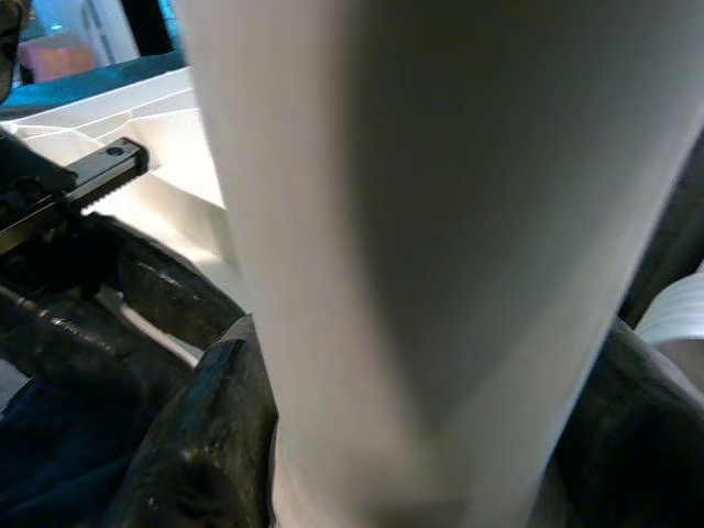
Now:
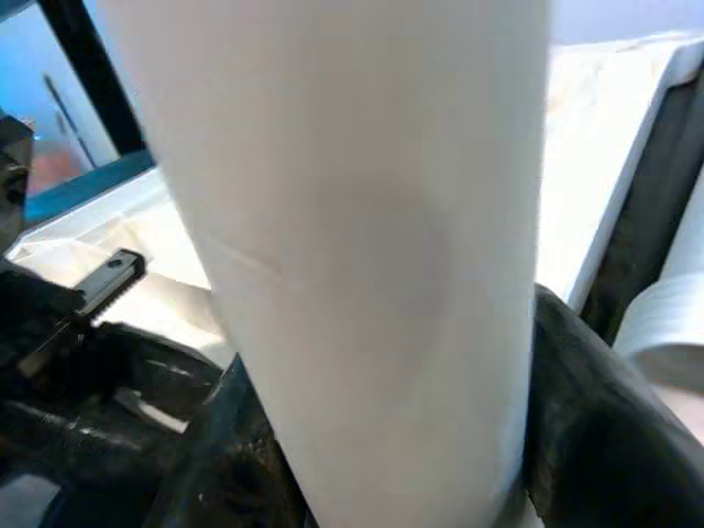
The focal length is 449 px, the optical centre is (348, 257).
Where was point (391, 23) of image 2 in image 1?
out of view
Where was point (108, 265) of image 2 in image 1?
[107, 151]
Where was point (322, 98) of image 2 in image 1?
out of view
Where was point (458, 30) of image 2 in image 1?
out of view
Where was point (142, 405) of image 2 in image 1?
[124, 308]
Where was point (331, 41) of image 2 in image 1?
out of view
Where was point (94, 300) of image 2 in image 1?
[85, 185]
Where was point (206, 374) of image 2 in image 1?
[196, 287]
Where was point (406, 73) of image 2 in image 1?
out of view
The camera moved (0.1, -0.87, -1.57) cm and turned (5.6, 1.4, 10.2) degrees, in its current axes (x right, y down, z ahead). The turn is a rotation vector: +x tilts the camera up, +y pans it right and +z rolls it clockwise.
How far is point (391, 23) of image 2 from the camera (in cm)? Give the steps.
Match in image 1: out of view, so can't triangulate
Depth ≈ 4.7 cm
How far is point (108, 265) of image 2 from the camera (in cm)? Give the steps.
Match in image 1: (107, 151)
Lens distortion: small
Without the rotation = (107, 151) rotated by (-5.6, -1.4, -10.2) degrees = (85, 240)
Shift in y = 240 - 265 = -25 px
Pixels from centre = 240 - 257 = -17 px
Depth = (focal length * move down - pixels from centre * move ahead) / shift = (449 * (-0.87) - (-17) * (-1.57)) / (-25) = (-390.63 - 26.69) / (-25) = -417.32 / (-25) = 16.7 cm
